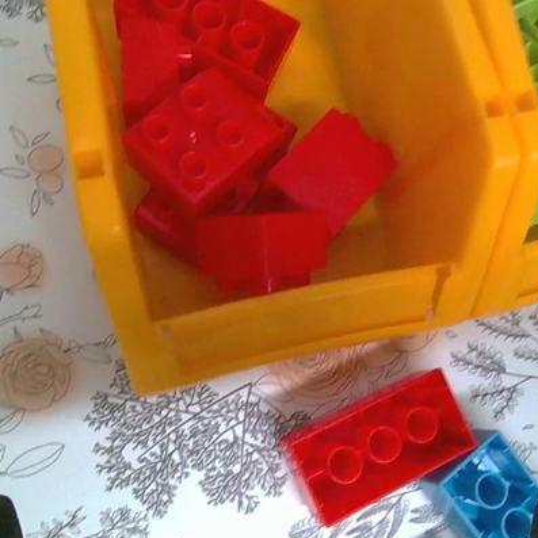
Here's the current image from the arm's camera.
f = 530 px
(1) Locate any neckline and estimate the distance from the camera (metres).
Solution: Not in view
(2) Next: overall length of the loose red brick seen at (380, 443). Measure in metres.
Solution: Around 0.063 metres
